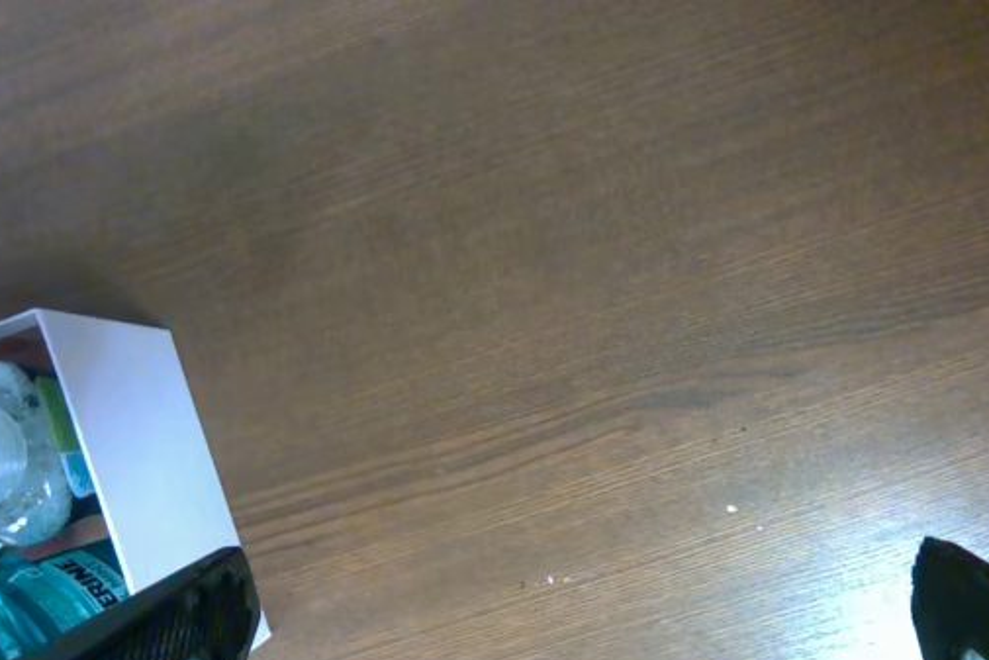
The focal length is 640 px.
Question: fingertips to the bottle at <2, 472>, forward component along the approach axis only? Measure in centimetres.
Answer: 13.8 cm

Question: Please report the left/right offset of the bottle at <2, 472> from the gripper. Measure in centimetres.
Answer: left 22.7 cm

